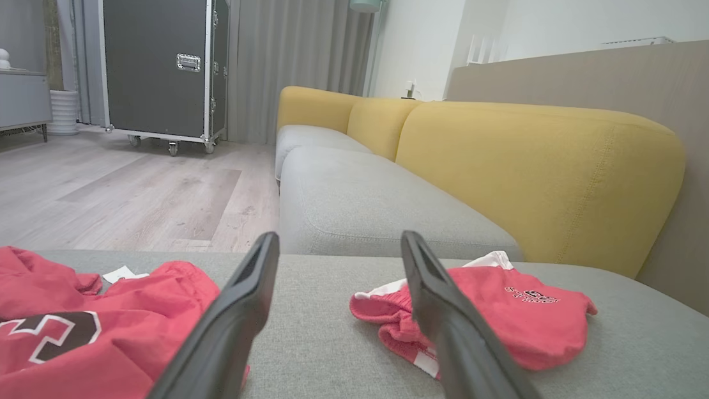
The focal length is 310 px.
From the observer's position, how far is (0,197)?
3.898ft

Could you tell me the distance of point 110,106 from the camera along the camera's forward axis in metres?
2.112

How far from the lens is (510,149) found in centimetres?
93.0

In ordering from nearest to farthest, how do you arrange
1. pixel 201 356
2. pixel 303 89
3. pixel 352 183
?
pixel 201 356
pixel 352 183
pixel 303 89

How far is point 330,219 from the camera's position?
2.244ft

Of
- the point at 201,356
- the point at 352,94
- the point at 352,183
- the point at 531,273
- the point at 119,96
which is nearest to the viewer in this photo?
the point at 201,356

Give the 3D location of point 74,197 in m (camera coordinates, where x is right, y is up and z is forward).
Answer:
(-1.275, 0.013, 1.328)

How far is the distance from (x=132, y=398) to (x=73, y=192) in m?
1.725

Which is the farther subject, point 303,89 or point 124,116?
point 303,89

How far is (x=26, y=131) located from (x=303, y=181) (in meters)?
2.768

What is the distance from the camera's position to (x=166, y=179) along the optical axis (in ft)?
5.875

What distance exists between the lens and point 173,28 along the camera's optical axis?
6.820ft

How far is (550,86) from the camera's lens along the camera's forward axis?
1213mm

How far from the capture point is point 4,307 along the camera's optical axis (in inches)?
7.18

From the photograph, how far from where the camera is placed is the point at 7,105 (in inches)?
67.56

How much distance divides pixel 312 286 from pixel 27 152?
2525 mm

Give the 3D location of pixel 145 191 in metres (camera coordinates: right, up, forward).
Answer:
(-1.080, 0.042, 1.557)

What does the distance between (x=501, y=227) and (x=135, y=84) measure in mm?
2464

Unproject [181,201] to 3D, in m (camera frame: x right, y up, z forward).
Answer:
(-0.862, -0.008, 1.509)

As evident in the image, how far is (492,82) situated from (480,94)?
0.272 feet

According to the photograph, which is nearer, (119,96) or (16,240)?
(16,240)

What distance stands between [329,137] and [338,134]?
0.292 metres

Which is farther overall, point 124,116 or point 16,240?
point 124,116
